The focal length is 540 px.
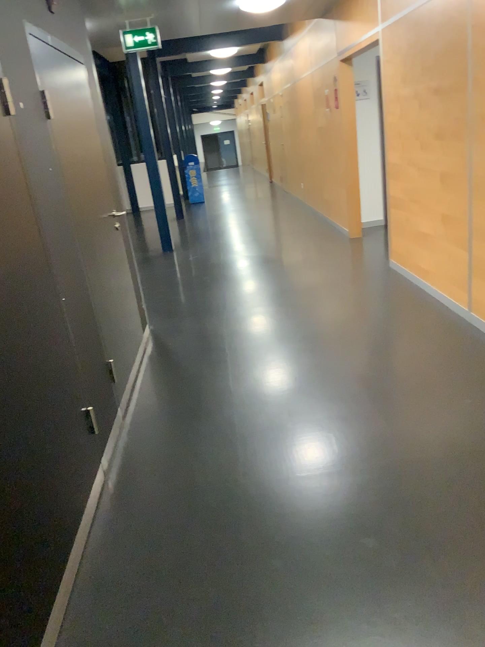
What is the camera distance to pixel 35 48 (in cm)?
245

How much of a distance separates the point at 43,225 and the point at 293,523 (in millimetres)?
1549

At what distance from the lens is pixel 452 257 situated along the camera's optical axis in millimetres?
3578

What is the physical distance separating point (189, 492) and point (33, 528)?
77cm

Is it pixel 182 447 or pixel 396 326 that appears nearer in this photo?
pixel 182 447

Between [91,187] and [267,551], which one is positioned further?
[91,187]

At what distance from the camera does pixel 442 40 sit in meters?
3.32

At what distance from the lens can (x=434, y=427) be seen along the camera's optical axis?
8.16ft

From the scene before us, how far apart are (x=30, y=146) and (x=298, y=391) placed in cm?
182

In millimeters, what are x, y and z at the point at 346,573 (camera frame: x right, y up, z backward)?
(343, -843, -1762)

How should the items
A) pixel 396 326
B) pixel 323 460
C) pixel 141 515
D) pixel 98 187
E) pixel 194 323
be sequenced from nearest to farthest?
pixel 141 515, pixel 323 460, pixel 98 187, pixel 396 326, pixel 194 323

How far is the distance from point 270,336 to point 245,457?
147 cm

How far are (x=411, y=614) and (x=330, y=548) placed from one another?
348mm

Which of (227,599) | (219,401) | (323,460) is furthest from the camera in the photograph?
(219,401)

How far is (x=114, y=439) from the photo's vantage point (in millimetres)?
2754

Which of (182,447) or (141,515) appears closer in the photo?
(141,515)

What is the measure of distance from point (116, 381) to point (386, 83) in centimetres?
323

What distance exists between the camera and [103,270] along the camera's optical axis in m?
3.17

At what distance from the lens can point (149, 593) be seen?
1.79 m

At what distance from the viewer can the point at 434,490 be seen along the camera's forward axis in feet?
6.81

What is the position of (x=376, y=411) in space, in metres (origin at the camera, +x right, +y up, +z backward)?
(0.68, -0.48, -2.69)

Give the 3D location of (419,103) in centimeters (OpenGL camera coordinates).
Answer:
(126, 151, -382)

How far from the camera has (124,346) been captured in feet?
12.2
